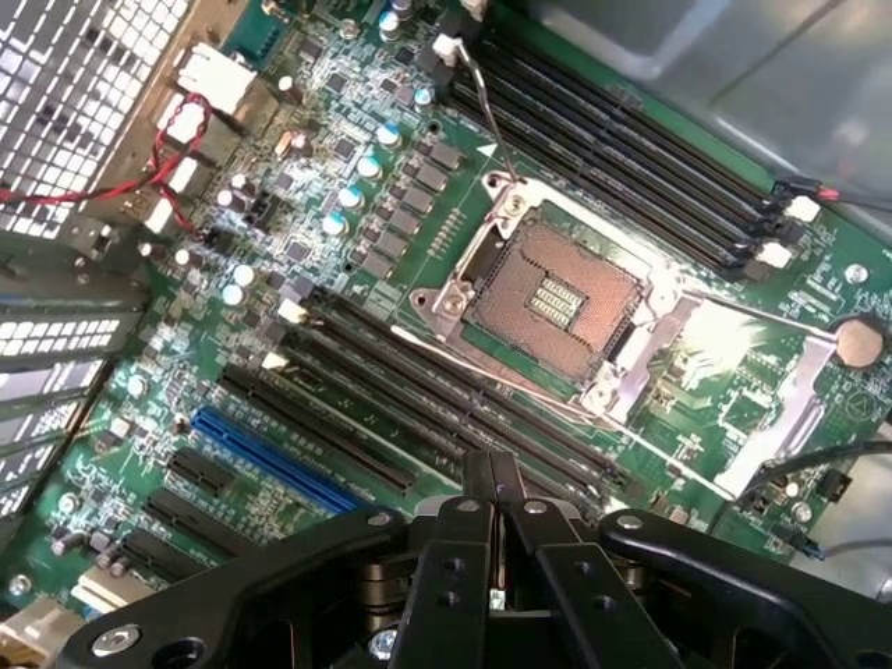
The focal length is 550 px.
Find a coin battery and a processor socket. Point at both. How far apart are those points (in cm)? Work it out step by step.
Coin battery: pixel (860, 342), depth ~ 21.8 cm
Processor socket: pixel (551, 293), depth ~ 22.4 cm
Gap in the image plane ~ 12.5 cm
Depth gap = 22.4 - 21.8 = 0.6 cm
Total distance = sqrt(gap in the image plane**2 + depth gap**2) = sqrt(12.5**2 + 0.6**2) = 12.5 cm
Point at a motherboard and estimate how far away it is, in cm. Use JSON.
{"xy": [322, 183], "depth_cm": 22.3}
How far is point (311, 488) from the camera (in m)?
0.221
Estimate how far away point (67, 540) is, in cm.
22.4
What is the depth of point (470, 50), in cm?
21.1
